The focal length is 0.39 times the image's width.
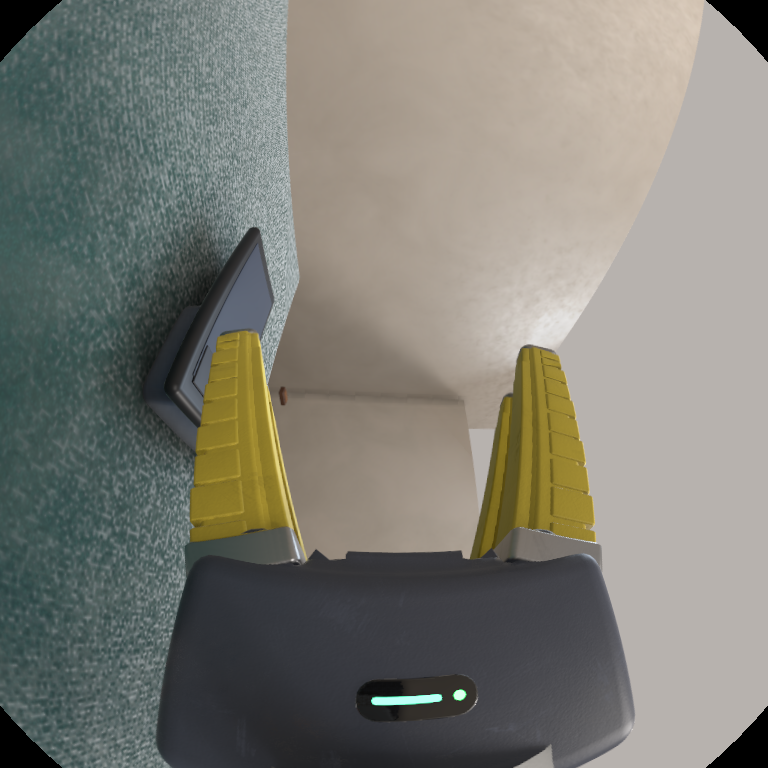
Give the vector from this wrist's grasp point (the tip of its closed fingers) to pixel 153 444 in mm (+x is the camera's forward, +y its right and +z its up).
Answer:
(19, -164, -48)

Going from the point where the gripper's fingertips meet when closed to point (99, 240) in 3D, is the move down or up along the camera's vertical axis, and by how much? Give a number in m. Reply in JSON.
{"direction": "up", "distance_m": 0.070}

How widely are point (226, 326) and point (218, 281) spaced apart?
33 mm

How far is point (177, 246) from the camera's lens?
17.4cm

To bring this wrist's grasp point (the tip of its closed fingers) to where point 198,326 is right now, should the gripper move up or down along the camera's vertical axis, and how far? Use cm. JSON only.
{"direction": "up", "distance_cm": 2.9}

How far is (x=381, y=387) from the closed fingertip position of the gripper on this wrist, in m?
1.604

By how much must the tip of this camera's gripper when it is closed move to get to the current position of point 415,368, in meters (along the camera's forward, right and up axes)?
(1.459, 0.165, 0.077)

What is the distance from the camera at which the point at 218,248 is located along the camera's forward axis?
239 millimetres

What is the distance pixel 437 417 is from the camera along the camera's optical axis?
1778 millimetres

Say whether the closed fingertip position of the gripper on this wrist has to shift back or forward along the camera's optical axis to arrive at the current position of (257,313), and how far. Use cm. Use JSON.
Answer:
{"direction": "forward", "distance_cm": 10.4}

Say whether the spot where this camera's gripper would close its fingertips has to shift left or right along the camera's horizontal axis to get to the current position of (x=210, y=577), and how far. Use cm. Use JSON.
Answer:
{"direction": "left", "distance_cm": 3.5}

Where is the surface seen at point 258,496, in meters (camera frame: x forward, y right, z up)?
(0.063, -0.029, -0.026)

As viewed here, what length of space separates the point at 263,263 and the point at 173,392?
164mm

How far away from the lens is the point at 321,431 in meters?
1.664

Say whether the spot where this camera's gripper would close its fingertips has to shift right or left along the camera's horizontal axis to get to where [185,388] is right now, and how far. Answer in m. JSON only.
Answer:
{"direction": "left", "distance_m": 0.114}

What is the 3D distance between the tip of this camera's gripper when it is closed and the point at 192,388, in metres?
0.115

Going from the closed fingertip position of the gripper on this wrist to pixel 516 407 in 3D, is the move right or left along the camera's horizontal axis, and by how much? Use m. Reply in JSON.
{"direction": "right", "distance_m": 0.047}

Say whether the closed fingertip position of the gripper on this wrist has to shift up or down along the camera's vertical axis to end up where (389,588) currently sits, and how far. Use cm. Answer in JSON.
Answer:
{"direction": "down", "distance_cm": 4.2}

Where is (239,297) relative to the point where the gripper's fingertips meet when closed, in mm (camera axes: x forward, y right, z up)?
(60, -114, 60)

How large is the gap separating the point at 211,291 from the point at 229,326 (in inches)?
1.18
